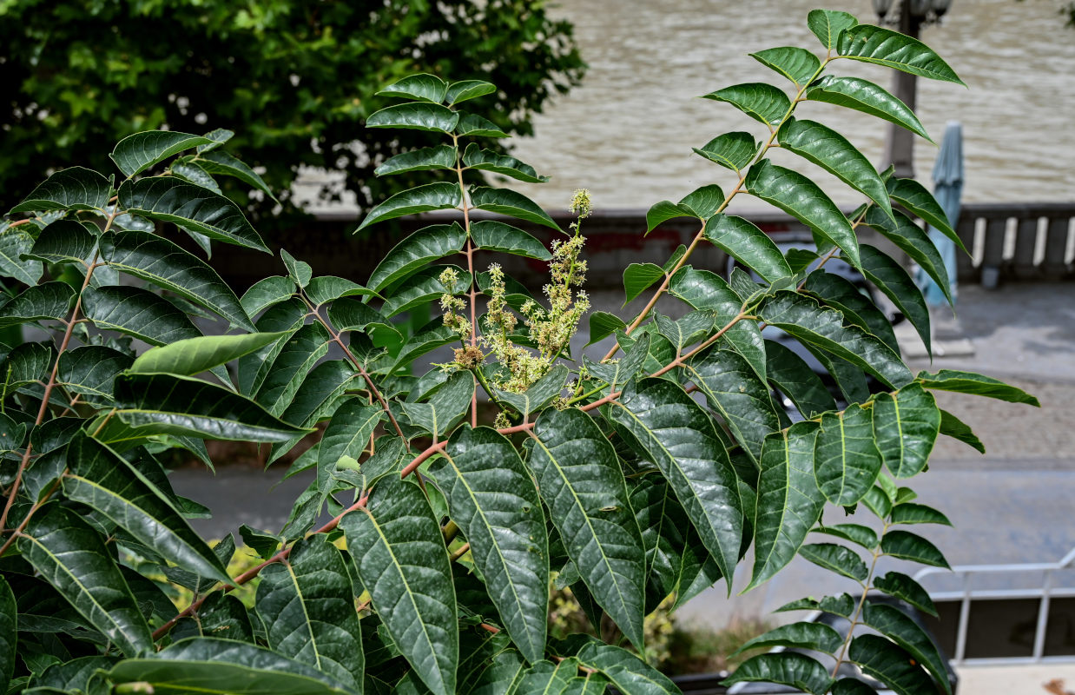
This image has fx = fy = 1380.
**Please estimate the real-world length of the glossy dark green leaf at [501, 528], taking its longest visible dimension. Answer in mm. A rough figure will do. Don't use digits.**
One hundred eleven millimetres

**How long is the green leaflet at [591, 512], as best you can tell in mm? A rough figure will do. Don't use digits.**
One hundred nineteen millimetres

